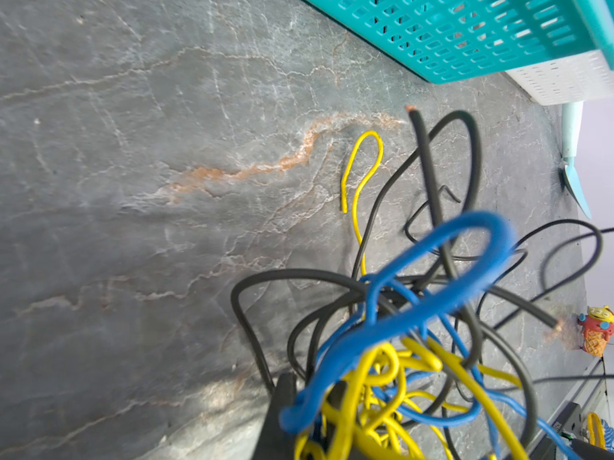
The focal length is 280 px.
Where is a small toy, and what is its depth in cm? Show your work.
Position in the image: (596, 322)
Edges: (583, 350), (607, 306)
Size in pixels = √((607 - 583)² + (350 - 306)²) = 50 px
True size ≈ 7.4 cm
Distance = focal length × true size / size in pixels = 280 × 7.4 / 50 = 41.4 cm
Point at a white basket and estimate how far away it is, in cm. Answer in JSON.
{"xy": [575, 78], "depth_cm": 30.5}
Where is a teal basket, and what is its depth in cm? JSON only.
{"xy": [454, 35], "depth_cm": 16.6}
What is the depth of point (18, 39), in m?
0.09
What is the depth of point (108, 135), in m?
0.10
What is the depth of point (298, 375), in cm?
14.2
